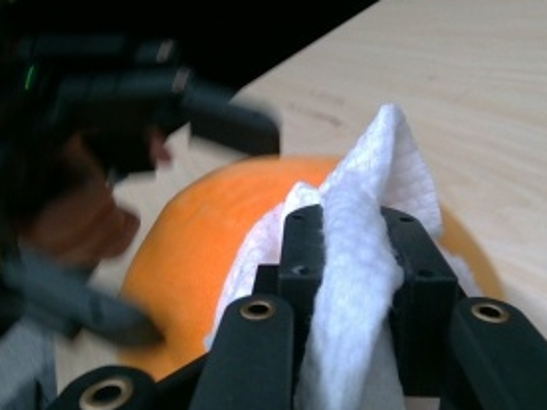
Measured in 3D, the distance from point (268, 319) to point (391, 365) is 1.0 inches.
In the comparison between point (482, 20) and point (391, 232), the closer to the camera is point (391, 232).
From the viewpoint of this photo, point (391, 365) is 3.0 inches away.
Seen from the camera, point (318, 64) lies at a depth of 18.6 inches.
From the viewpoint of this photo, point (446, 393) is 2.7 inches away.
